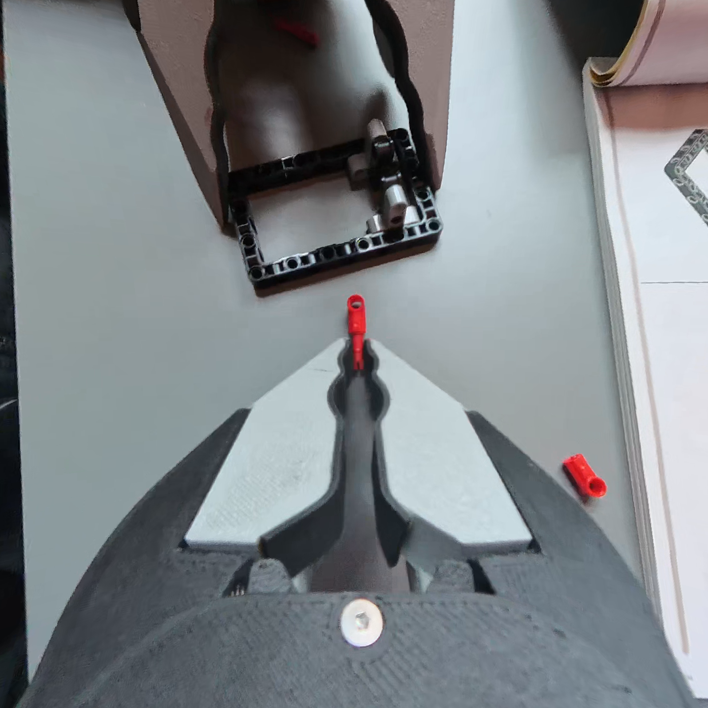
[request] what is distance of the red pin @ (355, 325) to the camera
Answer in inches. Round it.
[reply] 6 inches
[request] How far away does the point at (59, 104) sit from the point where this was shot in inches? Round it.
[reply] 8 inches
[request] Compare the depth of the point at (351, 419) and the point at (433, 572). Which is farther?
[reply] the point at (351, 419)
[request] How much distance separates the camera from the point at (704, 532) in inches? Round it.
[reply] 5 inches
[request] Is the point at (155, 377) more remote from the camera than the point at (269, 417)? Return a boolean.
[reply] true
[request] Determine the distance from the point at (269, 417) to the red pin @ (355, 325). Answer in inches. Round it.
[reply] 3 inches
[request] Distance of the point at (701, 647) from the lens in inches? Round it.
[reply] 5 inches
[request] Now find how far the point at (351, 419) is from the point at (704, 532). Answer in inches. Round it.
[reply] 5 inches
